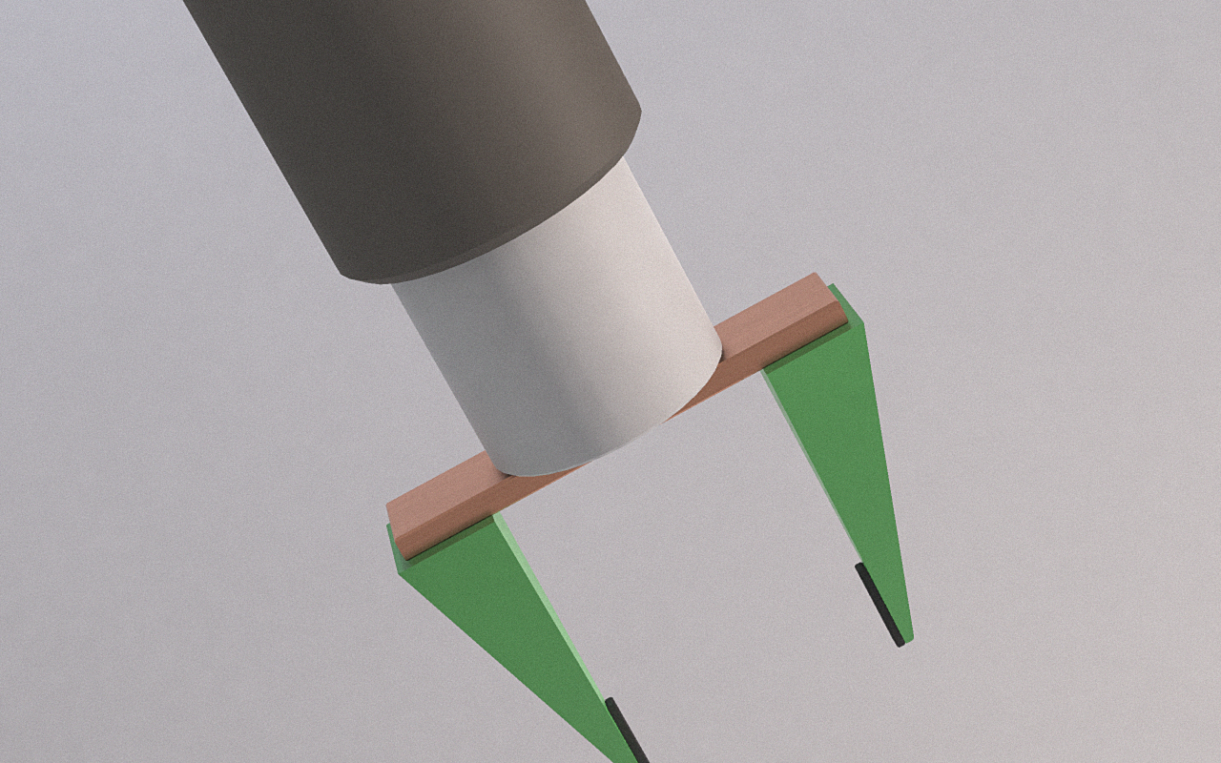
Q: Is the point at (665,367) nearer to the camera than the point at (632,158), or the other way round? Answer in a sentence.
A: The point at (665,367) is closest.
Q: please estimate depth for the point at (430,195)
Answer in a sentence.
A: It's 63.4 centimetres away.
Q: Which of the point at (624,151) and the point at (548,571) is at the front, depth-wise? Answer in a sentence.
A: I'd say the point at (624,151).
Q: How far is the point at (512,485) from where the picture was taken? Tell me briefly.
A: Somewhere near 68.2 centimetres.
